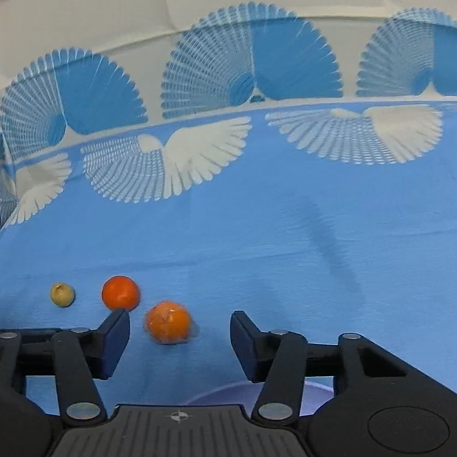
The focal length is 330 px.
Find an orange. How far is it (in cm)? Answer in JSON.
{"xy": [121, 291], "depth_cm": 30.6}
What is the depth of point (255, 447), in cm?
4.5
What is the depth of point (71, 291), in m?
0.339
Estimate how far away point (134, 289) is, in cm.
31.1
